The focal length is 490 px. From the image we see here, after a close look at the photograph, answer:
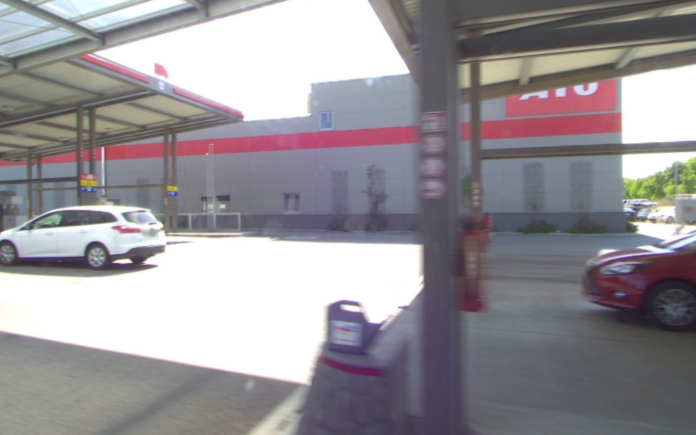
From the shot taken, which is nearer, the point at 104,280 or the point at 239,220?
the point at 104,280

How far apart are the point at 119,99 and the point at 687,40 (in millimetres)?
21487

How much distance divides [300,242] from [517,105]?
49.2 ft

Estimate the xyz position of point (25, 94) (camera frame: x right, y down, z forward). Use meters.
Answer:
(-13.44, -4.89, 19.72)

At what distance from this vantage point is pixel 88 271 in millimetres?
11188

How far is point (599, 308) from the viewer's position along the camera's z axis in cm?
787

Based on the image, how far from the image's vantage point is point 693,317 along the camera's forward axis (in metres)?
6.36

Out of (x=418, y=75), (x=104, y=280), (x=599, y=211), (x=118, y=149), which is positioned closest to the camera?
(x=418, y=75)

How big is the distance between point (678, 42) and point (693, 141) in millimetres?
6540

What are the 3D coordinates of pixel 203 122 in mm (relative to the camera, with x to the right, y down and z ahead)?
(-7743, -4928, 25946)

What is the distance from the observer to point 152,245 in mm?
12012

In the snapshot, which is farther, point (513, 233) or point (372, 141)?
point (372, 141)

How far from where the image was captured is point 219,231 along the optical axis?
2765 cm

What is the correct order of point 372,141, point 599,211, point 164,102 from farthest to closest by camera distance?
1. point 372,141
2. point 599,211
3. point 164,102

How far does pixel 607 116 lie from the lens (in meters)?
26.8

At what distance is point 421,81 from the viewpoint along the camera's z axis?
265 cm

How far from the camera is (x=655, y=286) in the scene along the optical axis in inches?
256

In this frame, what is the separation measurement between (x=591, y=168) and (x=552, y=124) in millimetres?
3022

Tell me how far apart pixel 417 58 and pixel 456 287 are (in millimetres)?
7306

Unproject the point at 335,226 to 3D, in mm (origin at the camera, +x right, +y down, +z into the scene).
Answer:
(-759, 494, 30142)

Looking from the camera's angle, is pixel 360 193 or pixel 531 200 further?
pixel 360 193

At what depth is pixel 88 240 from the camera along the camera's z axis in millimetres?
11468

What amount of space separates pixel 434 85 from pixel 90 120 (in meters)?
22.4
